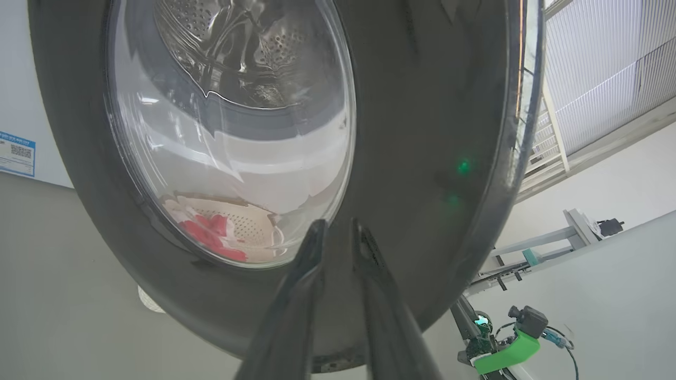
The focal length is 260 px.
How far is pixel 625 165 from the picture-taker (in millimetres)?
1884

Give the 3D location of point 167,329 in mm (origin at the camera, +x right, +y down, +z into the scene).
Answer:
(-337, 293, 499)

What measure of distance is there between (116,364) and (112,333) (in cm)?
5.1

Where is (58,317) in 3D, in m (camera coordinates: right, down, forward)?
(-0.455, 0.222, 0.391)

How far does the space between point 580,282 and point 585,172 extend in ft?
4.86

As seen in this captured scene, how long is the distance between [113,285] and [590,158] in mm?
3032

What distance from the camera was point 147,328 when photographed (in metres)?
0.47

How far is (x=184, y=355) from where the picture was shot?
49.6 centimetres

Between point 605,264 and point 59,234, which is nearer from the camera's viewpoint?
point 59,234

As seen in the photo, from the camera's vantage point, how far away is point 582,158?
210.3cm

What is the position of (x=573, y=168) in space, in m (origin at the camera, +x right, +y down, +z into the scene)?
(2.022, -0.121, 2.128)

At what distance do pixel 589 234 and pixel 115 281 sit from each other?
1792 millimetres

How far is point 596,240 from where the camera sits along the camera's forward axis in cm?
118.1

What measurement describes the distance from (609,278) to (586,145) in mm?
1649

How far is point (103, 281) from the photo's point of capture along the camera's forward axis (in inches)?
18.22

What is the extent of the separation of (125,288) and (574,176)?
292.2cm

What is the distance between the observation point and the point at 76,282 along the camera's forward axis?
43.1 cm

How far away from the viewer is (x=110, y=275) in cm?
47.5

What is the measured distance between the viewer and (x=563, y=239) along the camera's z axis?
131.8 centimetres

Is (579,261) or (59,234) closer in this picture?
(59,234)
